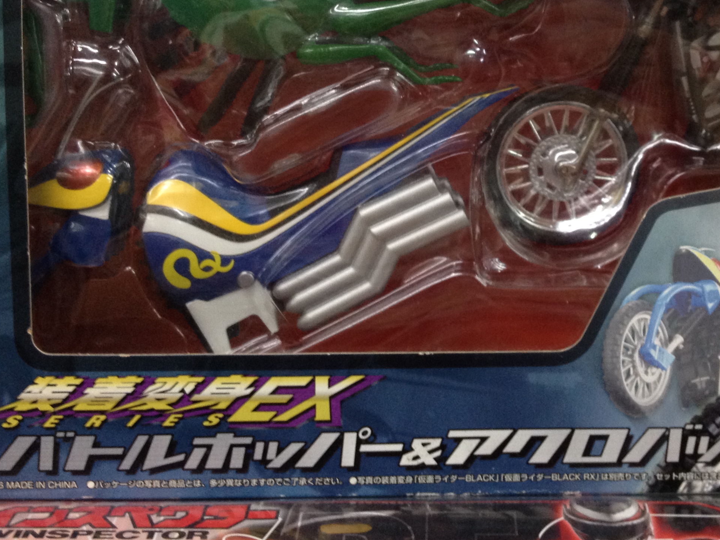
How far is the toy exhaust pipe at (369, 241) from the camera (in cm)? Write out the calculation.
Edges: (286, 311), (450, 186)
Actual span ≈ 6.7 cm
Apparent span = √((450 − 286)² + (311 − 186)²) = 206 px
Focal length ≈ 1230 px
Depth = focal length × actual span ÷ apparent span = 1230 × 6.7 ÷ 206 = 40.0 cm
